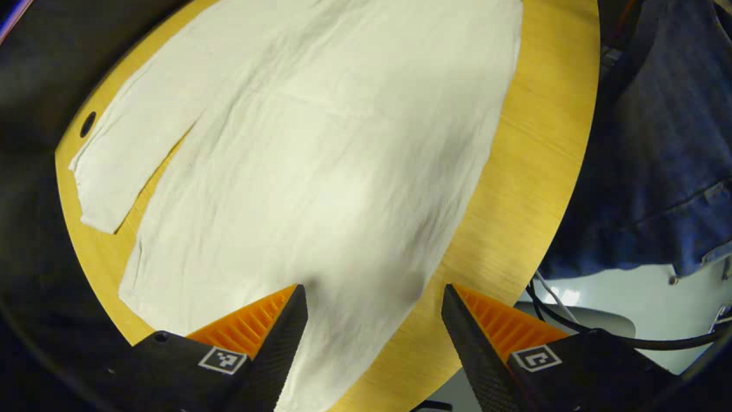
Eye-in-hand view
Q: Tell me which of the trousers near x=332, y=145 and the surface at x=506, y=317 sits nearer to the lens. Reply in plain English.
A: The surface at x=506, y=317, it seems.
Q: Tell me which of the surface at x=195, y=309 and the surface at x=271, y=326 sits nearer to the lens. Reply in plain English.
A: The surface at x=271, y=326, it seems.
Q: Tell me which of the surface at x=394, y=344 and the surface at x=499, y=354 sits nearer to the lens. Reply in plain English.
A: The surface at x=499, y=354, it seems.
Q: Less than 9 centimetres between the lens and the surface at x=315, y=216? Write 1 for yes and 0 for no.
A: 0
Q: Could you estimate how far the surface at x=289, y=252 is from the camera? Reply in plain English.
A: The surface at x=289, y=252 sits about 17.3 centimetres away.
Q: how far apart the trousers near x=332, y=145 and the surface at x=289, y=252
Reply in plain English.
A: About 8.5 centimetres apart.
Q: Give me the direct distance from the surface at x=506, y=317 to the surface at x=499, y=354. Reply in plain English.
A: Looks like 2.7 centimetres.
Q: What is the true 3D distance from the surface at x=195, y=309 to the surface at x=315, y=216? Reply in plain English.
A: Estimated: 13.0 centimetres.
